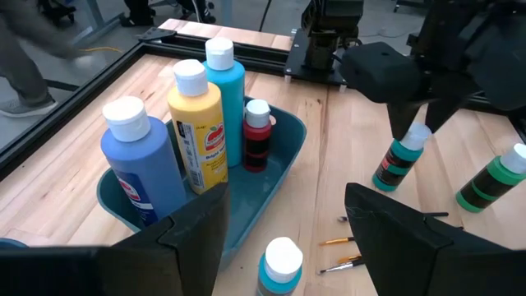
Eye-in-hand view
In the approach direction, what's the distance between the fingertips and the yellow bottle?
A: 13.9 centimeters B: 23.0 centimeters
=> A
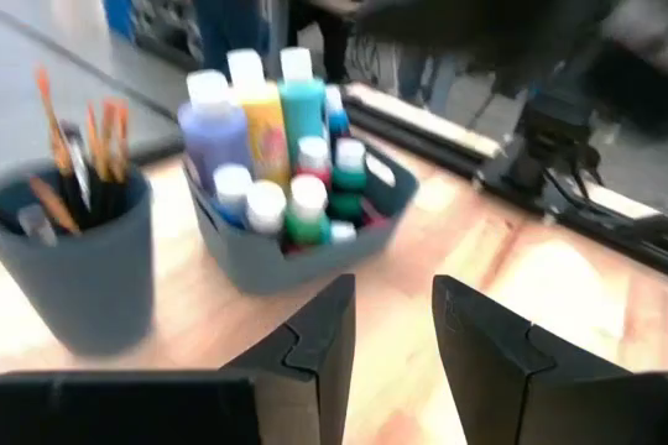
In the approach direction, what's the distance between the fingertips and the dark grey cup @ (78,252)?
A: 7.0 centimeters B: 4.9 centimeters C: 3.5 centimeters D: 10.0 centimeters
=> D
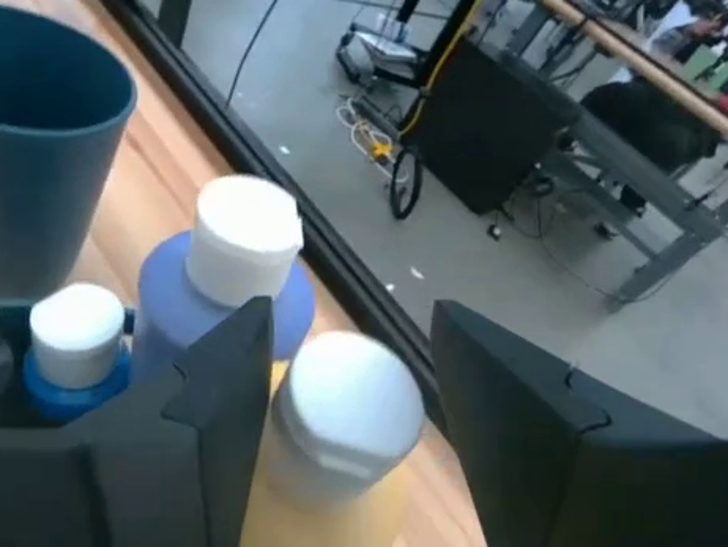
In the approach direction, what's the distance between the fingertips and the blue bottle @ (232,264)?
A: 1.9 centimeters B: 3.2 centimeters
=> A
